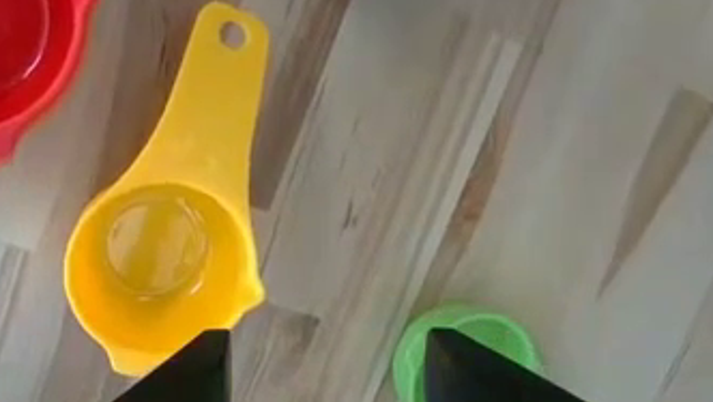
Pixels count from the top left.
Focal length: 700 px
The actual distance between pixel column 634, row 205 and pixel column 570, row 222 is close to 4.0 cm.
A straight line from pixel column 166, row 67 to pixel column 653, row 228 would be 27.2 cm long.
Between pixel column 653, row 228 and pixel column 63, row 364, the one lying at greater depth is pixel column 653, row 228.
